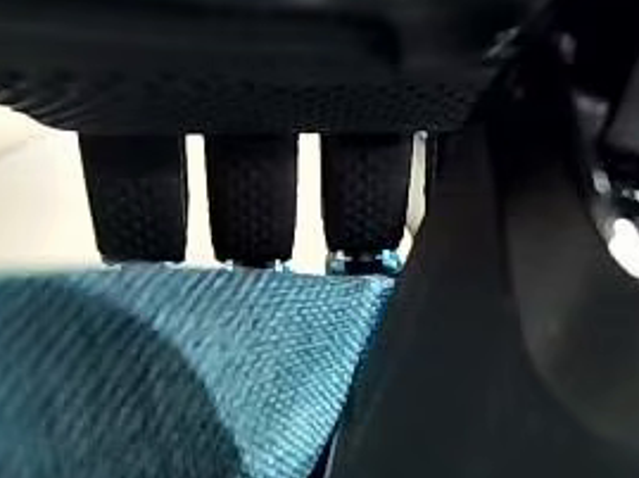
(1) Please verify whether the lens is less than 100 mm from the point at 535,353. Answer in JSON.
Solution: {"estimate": true}
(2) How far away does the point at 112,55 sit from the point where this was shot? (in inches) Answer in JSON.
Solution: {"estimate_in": 2.5}
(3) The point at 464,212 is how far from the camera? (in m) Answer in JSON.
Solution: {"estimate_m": 0.070}
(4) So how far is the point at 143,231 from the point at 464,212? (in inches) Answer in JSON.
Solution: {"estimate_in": 2.6}
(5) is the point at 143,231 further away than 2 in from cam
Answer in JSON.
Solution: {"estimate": true}
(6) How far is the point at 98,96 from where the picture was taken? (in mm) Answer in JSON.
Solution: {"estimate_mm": 78}
